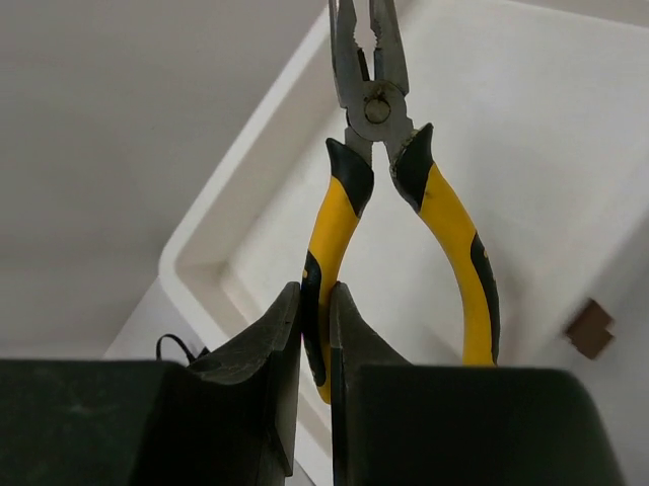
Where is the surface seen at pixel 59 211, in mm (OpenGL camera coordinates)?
(-377, 40, -542)

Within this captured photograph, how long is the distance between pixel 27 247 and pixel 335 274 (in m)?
0.59

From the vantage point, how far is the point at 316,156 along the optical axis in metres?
0.26

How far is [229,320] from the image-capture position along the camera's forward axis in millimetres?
237

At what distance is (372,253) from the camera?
0.708 ft

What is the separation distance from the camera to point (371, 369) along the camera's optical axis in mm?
33

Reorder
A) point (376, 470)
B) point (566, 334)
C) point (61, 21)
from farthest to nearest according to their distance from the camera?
point (61, 21) > point (566, 334) > point (376, 470)

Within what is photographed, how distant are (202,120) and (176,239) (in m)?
0.40

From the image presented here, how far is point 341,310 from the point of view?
110mm

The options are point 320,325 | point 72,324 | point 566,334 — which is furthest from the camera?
point 72,324

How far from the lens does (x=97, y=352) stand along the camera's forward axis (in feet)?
2.34

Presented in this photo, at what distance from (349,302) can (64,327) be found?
27.42 inches

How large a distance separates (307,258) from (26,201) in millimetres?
544

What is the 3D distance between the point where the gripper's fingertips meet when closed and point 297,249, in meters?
0.10

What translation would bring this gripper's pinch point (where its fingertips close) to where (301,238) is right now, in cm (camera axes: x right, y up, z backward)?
(-1.4, 2.0, -9.7)

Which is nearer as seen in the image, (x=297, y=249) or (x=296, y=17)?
(x=297, y=249)

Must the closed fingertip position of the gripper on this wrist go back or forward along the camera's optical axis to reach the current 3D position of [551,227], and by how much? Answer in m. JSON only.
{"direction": "forward", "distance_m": 0.023}

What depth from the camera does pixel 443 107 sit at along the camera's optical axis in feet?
0.71

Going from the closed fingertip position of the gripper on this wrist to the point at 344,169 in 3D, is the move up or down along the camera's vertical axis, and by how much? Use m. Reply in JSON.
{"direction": "up", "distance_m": 0.041}

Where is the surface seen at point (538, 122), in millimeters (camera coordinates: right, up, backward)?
(97, 56, -187)

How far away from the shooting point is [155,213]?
63.7 centimetres

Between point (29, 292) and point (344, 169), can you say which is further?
point (29, 292)

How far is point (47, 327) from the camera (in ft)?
2.04

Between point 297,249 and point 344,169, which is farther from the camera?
point 297,249

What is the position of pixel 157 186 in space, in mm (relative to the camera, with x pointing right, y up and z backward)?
(-273, 83, -615)

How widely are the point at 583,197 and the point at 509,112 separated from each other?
57 millimetres

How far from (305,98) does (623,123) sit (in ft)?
0.55
